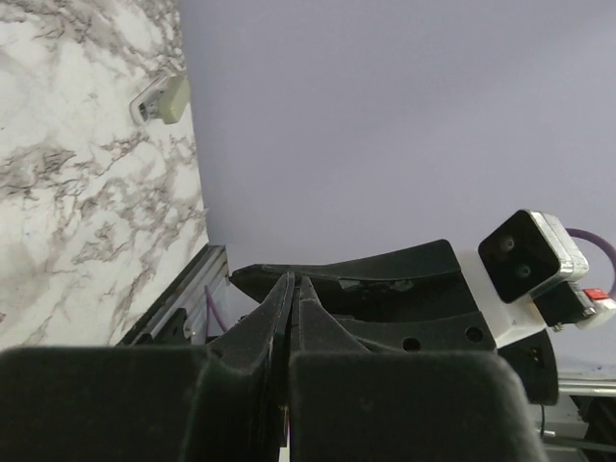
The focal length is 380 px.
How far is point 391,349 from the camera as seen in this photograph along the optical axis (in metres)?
0.172

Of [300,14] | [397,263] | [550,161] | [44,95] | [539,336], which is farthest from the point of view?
[550,161]

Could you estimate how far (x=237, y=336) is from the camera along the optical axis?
8.5cm

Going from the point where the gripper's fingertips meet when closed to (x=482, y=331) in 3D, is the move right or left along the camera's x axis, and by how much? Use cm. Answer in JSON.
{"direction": "right", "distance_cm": 9.0}

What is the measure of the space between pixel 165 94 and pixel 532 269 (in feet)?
1.398

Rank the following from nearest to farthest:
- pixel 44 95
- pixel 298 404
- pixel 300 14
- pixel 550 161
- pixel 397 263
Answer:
pixel 298 404, pixel 397 263, pixel 44 95, pixel 300 14, pixel 550 161

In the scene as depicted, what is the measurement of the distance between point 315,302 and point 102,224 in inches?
13.87

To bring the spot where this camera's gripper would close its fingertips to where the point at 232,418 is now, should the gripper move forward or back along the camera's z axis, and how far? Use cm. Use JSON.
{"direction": "back", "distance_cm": 9.8}

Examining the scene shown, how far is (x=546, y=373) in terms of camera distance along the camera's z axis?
9.39 inches

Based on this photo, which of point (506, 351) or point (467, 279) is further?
point (506, 351)

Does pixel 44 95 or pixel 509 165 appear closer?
pixel 44 95

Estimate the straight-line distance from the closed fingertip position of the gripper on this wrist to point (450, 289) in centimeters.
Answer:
10.3

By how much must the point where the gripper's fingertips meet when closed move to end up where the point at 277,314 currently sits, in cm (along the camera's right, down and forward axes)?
(-0.2, 0.2, -4.9)

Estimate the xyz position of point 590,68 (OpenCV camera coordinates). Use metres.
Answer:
(0.431, -0.257, 0.575)

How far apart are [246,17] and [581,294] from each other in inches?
23.84

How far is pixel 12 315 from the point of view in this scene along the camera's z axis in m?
0.282

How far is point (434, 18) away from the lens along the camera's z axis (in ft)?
1.889

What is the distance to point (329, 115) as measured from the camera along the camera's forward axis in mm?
644

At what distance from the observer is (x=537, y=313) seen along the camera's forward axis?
0.204 m

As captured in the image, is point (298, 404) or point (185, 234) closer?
point (298, 404)

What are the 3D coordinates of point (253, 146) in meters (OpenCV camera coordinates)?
(-0.102, -0.158, 0.672)

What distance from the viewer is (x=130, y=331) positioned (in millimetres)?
442

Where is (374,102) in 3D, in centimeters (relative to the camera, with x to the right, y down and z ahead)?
(10.7, -22.2, 62.8)

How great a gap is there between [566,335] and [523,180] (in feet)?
1.116

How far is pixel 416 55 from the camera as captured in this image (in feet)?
1.954

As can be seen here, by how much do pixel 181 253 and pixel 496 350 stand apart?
495 mm

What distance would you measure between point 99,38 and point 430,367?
463mm
